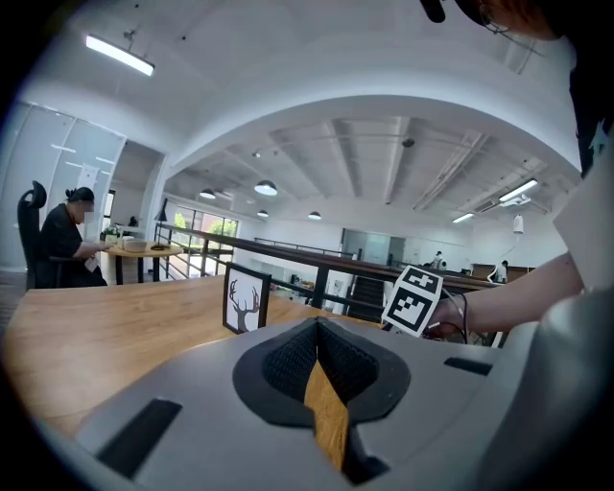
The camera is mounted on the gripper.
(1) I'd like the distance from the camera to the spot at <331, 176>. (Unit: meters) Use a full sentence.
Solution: Judging by eye, the spot at <331, 176> is 5.15 metres from the camera.
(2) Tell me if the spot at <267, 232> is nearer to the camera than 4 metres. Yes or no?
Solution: No
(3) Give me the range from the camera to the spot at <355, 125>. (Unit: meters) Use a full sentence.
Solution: Judging by eye, the spot at <355, 125> is 2.66 metres from the camera.
